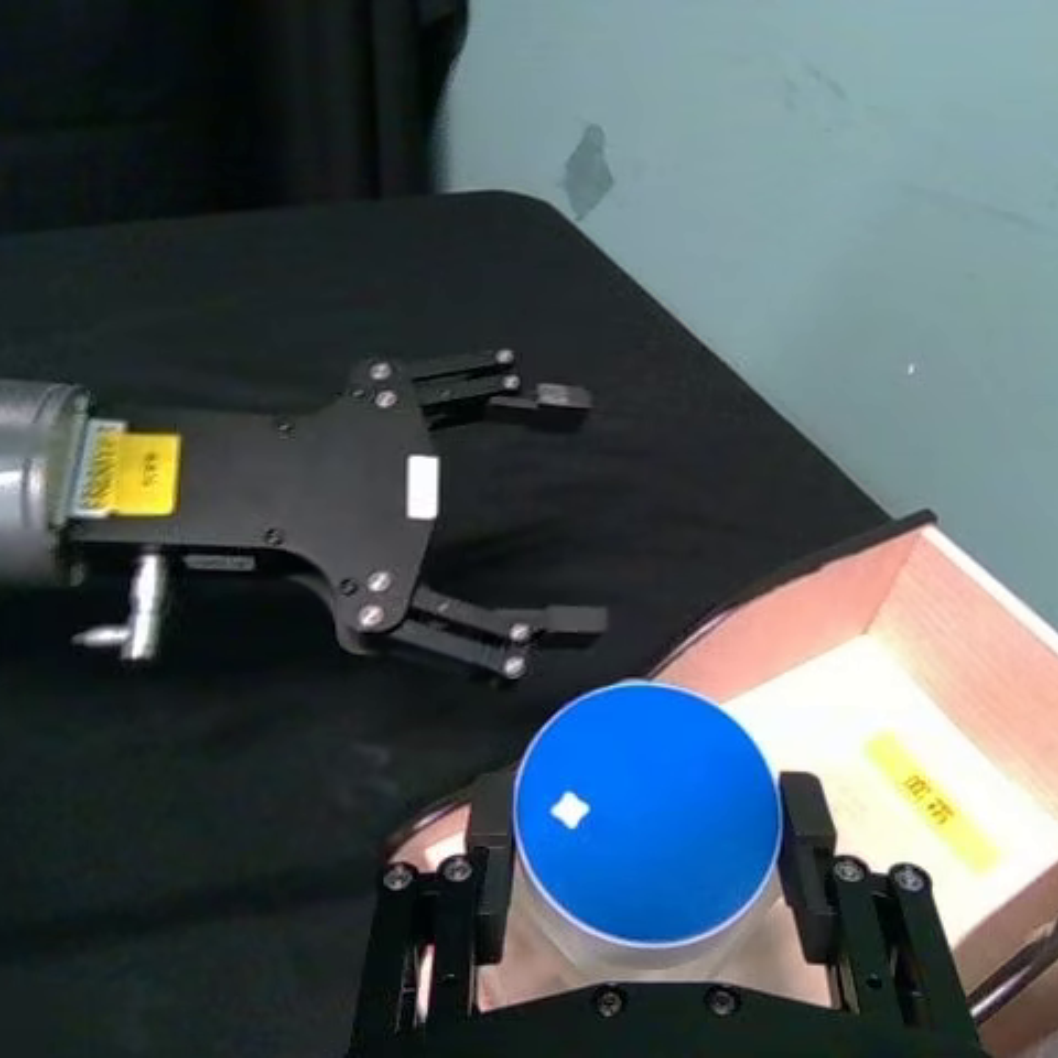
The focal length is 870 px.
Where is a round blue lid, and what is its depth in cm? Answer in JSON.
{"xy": [644, 792], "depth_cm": 15.6}
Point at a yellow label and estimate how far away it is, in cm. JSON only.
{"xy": [929, 799], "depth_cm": 26.8}
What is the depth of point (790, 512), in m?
0.492
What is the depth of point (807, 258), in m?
0.512
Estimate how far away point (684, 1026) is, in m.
0.102
